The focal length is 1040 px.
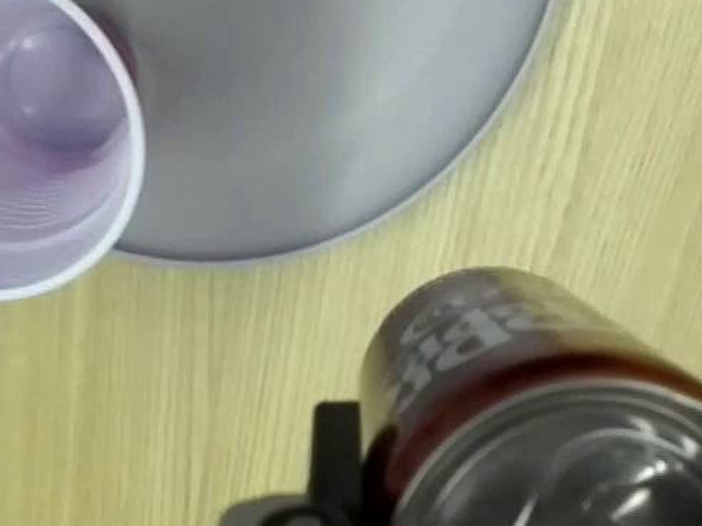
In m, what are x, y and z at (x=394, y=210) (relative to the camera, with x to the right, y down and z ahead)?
(0.017, -0.020, 0.407)

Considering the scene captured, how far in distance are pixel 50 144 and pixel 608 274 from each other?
0.756 ft

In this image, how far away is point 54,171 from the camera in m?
0.393

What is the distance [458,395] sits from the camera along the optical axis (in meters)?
0.142

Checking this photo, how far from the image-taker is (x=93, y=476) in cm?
45.0

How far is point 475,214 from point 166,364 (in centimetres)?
14.3

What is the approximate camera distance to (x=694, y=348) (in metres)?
0.448

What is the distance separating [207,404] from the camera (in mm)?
443

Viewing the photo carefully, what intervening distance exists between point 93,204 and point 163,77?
0.085 m

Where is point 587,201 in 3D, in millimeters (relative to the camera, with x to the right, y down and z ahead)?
(96, -25, 426)

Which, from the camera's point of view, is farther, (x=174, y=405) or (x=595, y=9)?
(x=174, y=405)

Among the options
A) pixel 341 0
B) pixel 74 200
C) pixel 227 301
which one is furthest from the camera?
pixel 227 301

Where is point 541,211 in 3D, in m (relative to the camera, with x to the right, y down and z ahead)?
(0.077, -0.021, 0.426)

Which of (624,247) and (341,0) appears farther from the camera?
(624,247)

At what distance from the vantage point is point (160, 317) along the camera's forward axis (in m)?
0.430

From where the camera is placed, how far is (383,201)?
0.411 m

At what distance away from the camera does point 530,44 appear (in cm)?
39.3

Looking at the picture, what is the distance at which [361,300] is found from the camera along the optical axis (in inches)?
17.06

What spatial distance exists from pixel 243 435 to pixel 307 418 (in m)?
0.029

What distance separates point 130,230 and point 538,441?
0.978 ft

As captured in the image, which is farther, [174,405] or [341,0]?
[174,405]

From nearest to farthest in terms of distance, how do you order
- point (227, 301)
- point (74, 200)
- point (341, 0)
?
point (74, 200) → point (341, 0) → point (227, 301)
